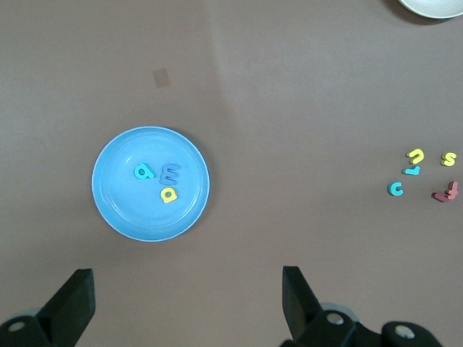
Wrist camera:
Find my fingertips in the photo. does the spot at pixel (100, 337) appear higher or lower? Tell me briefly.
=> In the photo, the spot at pixel (100, 337) appears lower than the fingertips.
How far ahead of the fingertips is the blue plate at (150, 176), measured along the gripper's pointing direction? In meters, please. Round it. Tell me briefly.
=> Close to 0.39 m.
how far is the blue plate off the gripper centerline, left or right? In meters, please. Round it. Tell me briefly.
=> Close to 0.09 m to the left.
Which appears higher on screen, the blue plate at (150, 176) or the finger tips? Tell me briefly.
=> The blue plate at (150, 176) is higher in the camera image.
